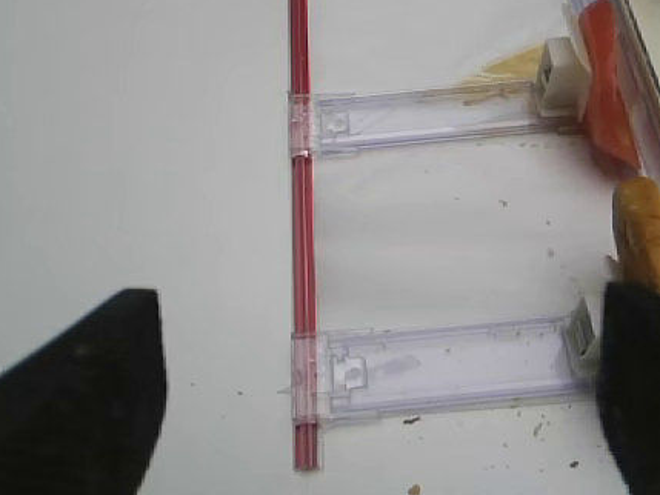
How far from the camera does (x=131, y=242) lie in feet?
1.26

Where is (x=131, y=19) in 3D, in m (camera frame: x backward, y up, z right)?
(-0.456, 0.139, -0.121)

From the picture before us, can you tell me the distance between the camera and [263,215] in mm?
382

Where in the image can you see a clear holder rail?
(422,368)

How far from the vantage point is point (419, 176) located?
382 mm

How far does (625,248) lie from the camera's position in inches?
11.04

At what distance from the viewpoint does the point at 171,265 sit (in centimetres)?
37.5

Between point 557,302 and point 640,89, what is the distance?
12.5 centimetres

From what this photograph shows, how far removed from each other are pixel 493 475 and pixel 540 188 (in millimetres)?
139

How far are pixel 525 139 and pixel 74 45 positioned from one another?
0.27 meters

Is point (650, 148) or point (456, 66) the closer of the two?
point (650, 148)

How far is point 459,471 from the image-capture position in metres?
0.32

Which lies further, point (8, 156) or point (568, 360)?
point (8, 156)

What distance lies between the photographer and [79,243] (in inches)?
15.22

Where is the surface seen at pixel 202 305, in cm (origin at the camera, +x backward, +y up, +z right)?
(-36.3, -2.6, -5.9)

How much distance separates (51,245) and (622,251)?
27.0 cm

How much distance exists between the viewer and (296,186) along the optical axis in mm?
387

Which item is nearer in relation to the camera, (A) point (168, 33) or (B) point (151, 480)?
(B) point (151, 480)
